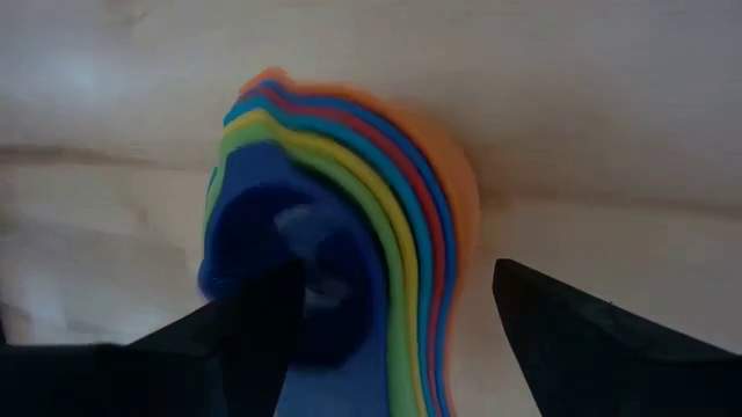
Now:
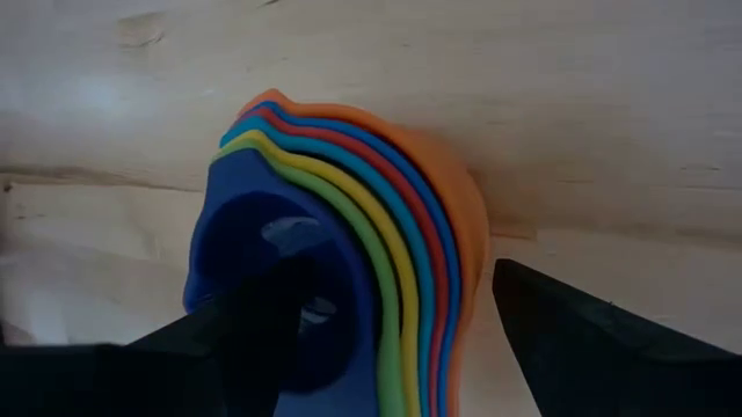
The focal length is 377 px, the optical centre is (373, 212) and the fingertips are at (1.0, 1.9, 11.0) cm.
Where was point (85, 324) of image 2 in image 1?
[83, 305]
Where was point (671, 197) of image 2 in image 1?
[649, 170]
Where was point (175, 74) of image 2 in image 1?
[165, 52]
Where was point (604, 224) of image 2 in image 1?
[585, 195]
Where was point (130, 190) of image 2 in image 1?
[120, 169]
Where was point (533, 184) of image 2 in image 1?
[518, 157]
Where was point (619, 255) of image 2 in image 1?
[599, 224]
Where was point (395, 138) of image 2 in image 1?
[398, 119]
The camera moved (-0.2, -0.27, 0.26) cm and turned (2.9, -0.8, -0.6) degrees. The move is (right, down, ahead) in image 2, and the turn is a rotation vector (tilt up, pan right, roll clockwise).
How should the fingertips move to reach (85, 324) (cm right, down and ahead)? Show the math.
In image 1: (83, 305)
Lens distortion: small
Without the rotation = (83, 305) rotated by (-2.9, 0.8, 0.6) degrees = (86, 321)
Shift in y = 321 - 324 = -3 px, too small to triangulate
Estimated depth ≈ 26.1 cm
Right of the camera ≈ -20.3 cm
Down from the camera ≈ 7.9 cm
From the fingertips = (right, down, depth) - fingertips = (-20.3, 7.9, 26.1) - (1.0, 1.9, 11.0) = (-21.3, 6.0, 15.1) cm
Is that point where the fingertips would close? no
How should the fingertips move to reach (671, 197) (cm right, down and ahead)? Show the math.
In image 1: (649, 170)
Lens distortion: small
Without the rotation = (649, 170) rotated by (-2.9, 0.8, 0.6) degrees = (656, 192)
Shift in x = 656 - 671 = -15 px
Pixels from centre = 656 - 373 = 283 px
Depth = (focal length * move right - pixels from centre * move ahead) / shift = (377 * (-0.2) - 283 * 0.26) / (-15) = (-75.4 - 73.58) / (-15) = -148.98 / (-15) = 9.9 cm
Right of the camera ≈ 8.0 cm
Down from the camera ≈ -0.4 cm
From the fingertips = (right, down, depth) - fingertips = (8.0, -0.4, 9.9) - (1.0, 1.9, 11.0) = (7.0, -2.3, -1.1) cm
Is that point where the fingertips would close? no
